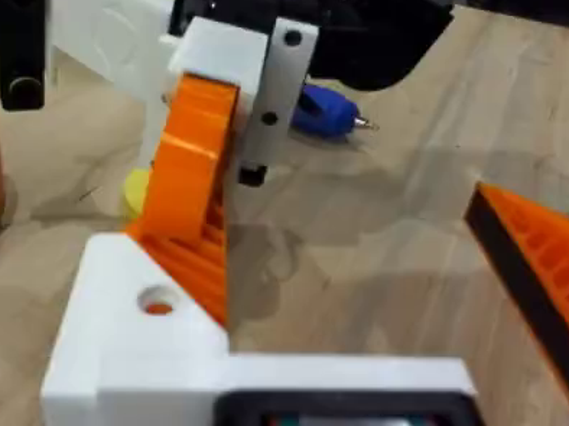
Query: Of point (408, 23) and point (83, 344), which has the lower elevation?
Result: point (408, 23)
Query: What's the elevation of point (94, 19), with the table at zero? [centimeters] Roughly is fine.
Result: 18
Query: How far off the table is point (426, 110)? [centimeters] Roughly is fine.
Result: 0
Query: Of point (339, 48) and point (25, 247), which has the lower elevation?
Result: point (25, 247)
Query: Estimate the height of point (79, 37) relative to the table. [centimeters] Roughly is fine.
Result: 17
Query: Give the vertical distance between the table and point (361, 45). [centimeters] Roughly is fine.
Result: 17
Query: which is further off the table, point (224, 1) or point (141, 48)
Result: point (224, 1)
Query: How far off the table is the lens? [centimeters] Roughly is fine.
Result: 28
